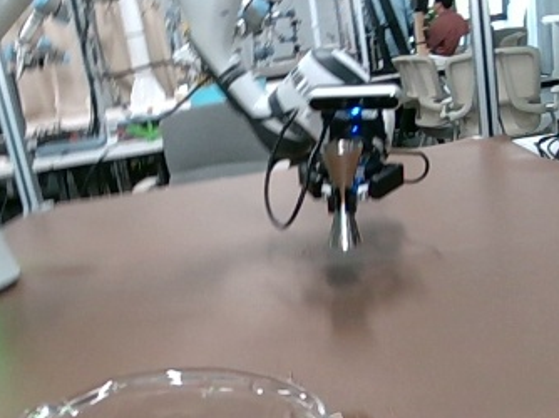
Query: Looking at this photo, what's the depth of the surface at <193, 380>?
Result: The distance from the camera to the surface at <193, 380> comes out to 14.1 cm.
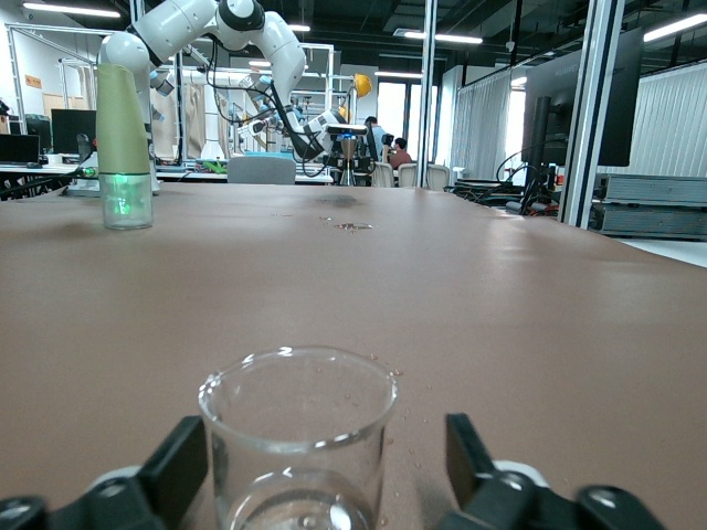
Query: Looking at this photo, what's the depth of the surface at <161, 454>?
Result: The distance from the camera to the surface at <161, 454> comes out to 12.2 cm.
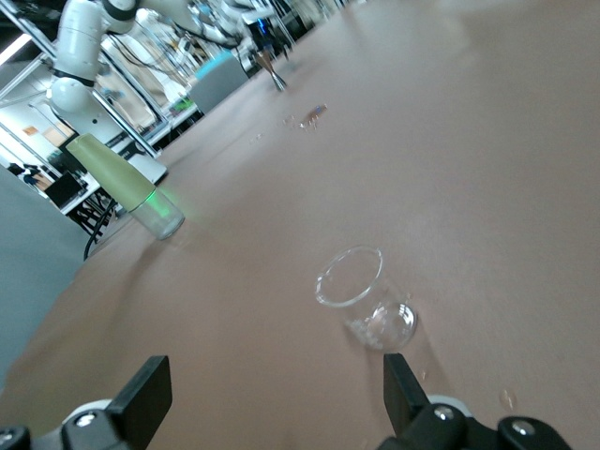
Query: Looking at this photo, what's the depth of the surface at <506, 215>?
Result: The distance from the camera to the surface at <506, 215> comes out to 27.3 cm.
